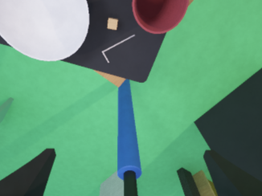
lateral gap from the fingertips to the hex key: left: 0.9 in
the block at [112, 23] ahead of fingertips along the approach axis: 11.3 in
remaining stroke from the fingertips to the hex key: 11.9 in
the cup distance from fingertips: 12.8 in
lateral correction for the bowl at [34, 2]: left: 7.0 in
